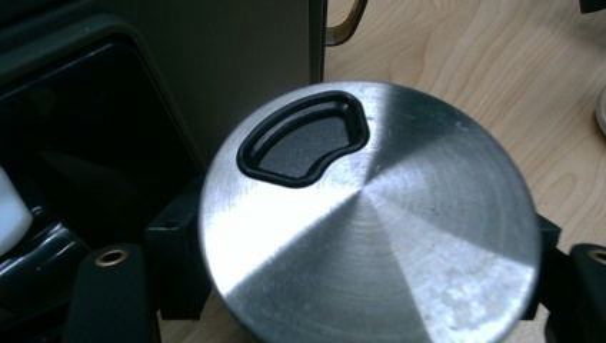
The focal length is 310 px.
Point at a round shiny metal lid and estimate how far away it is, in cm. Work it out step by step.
Location: (368, 215)
Opposite edges: (200, 212), (533, 212)
Size in the image = 533 - 200 = 333 px
Real size ~ 7.4 cm
Distance = focal length * real size / size in the image = 310 * 7.4 / 333 = 6.9 cm
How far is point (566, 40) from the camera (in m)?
0.240
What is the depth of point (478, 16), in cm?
26.3
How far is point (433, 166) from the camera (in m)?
0.073
